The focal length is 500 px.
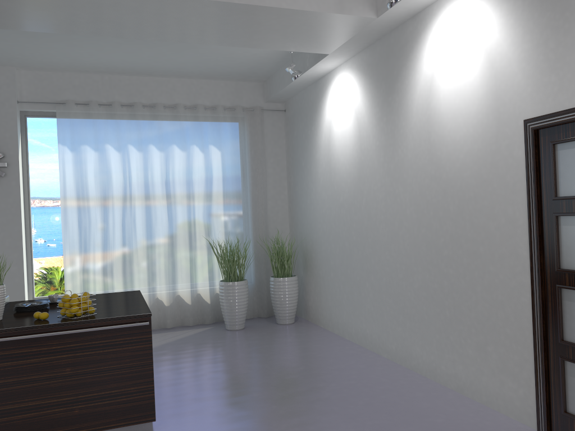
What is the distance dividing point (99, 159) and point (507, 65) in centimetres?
511

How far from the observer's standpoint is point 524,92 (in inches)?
129

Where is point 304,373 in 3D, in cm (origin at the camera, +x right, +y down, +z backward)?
(16, 149, -470)

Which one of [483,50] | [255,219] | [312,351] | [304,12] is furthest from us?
[255,219]

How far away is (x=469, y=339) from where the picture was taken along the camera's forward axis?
3.89 metres

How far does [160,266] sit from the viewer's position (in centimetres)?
686

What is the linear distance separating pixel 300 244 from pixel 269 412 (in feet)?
11.7

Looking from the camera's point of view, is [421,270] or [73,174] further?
[73,174]

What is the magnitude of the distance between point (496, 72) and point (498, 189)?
0.83 metres

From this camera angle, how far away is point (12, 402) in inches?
126

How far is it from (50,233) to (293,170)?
11.2 ft

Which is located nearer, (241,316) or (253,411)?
(253,411)

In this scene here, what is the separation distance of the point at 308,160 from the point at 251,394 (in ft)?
11.4

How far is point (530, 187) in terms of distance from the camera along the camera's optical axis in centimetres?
326

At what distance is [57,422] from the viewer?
329 centimetres

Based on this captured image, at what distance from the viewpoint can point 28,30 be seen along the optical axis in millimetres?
4308

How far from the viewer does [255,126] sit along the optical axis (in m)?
7.33

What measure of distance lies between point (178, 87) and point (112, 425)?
16.1 ft

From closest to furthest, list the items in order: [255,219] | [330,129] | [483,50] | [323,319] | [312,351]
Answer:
[483,50] → [312,351] → [330,129] → [323,319] → [255,219]

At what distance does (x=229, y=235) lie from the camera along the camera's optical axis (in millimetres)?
7200

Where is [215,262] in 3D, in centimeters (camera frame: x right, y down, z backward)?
(-103, 68, -714)

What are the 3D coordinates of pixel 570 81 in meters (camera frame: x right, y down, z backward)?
(1.68, -0.79, -2.96)

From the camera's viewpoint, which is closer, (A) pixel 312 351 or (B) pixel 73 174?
(A) pixel 312 351
